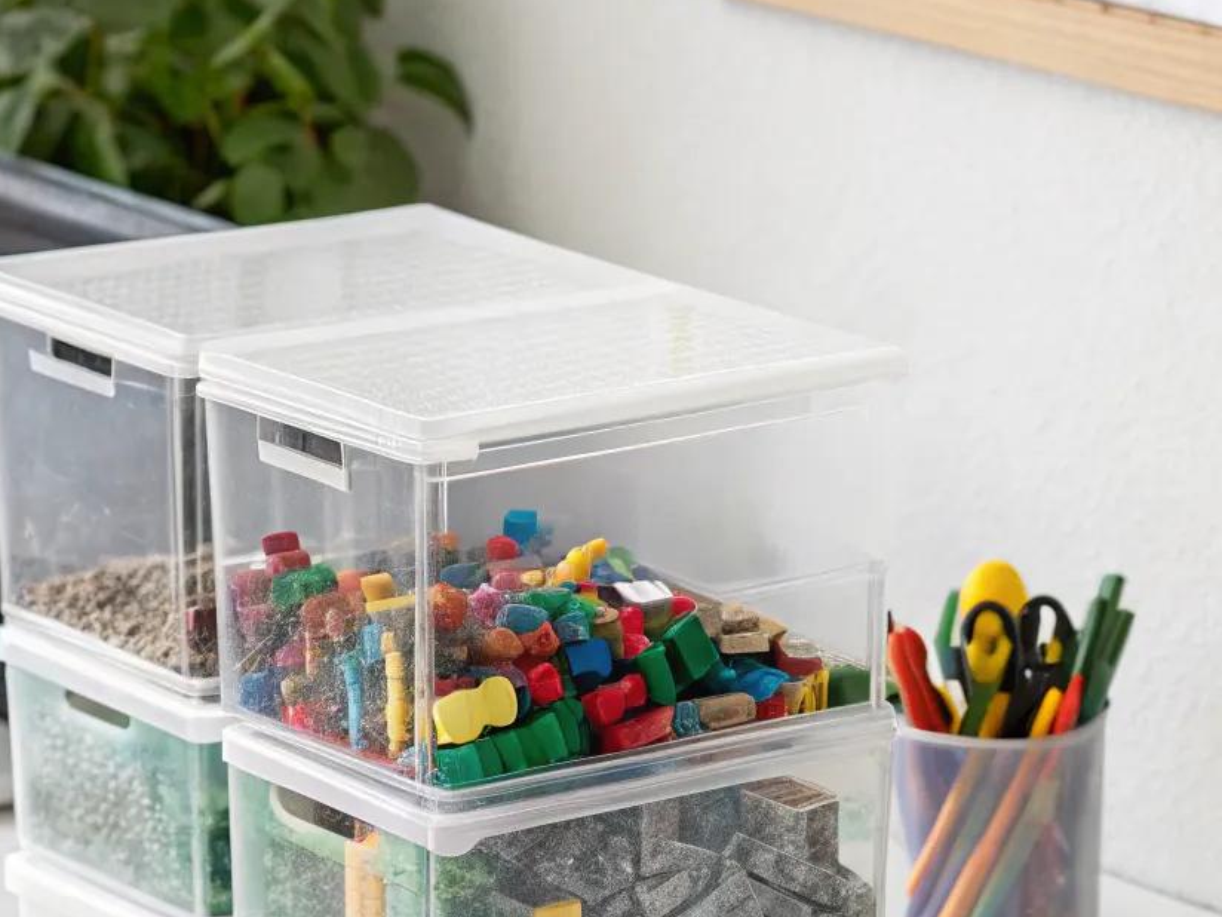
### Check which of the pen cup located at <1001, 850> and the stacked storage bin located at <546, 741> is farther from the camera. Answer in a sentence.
It would be the pen cup.

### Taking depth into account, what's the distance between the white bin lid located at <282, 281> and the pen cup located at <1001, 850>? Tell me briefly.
Approximately 1.2 feet.

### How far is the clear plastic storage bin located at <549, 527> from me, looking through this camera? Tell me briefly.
Estimated at 5.5 feet.

